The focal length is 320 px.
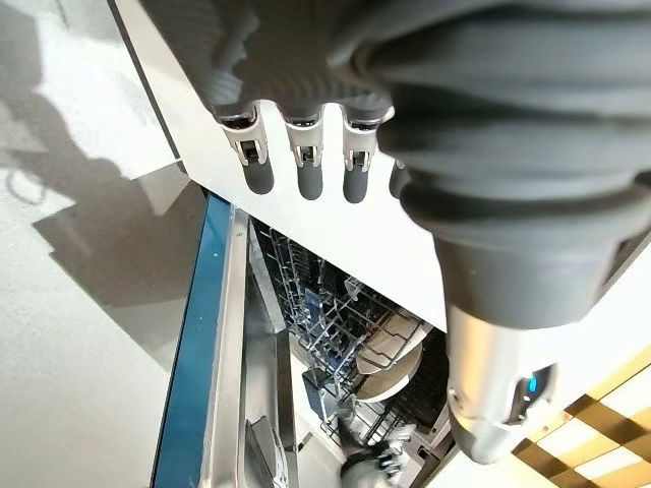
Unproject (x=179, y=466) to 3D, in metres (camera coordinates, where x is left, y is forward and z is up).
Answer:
(0.152, 0.322, -0.203)

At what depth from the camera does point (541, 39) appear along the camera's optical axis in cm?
3.9

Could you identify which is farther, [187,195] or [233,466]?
[187,195]

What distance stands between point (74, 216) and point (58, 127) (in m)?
0.163

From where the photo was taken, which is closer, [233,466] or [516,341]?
[516,341]

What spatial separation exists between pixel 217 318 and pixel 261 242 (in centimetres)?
29.2

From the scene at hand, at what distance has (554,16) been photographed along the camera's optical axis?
0.123 ft

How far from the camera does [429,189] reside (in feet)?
0.199

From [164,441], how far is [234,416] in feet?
0.235

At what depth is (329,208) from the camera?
39.3 cm

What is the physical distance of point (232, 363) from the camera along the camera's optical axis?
39.9 cm

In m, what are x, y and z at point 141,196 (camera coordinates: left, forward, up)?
(0.404, 0.686, 0.144)

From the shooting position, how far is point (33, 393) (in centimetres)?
70.9

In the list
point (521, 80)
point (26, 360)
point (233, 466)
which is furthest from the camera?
point (26, 360)

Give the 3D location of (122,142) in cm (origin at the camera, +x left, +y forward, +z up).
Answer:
(39.3, 60.5, 22.9)

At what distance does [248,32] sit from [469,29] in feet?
0.143

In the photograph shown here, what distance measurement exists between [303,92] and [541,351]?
0.082 metres

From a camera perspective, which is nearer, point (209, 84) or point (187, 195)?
point (209, 84)

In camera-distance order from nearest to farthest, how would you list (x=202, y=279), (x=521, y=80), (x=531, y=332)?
(x=521, y=80)
(x=531, y=332)
(x=202, y=279)

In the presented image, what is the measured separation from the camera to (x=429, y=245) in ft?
1.028

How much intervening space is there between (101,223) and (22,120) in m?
0.212

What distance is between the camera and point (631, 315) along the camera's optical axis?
20.6 cm

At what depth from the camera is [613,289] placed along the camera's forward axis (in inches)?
7.97
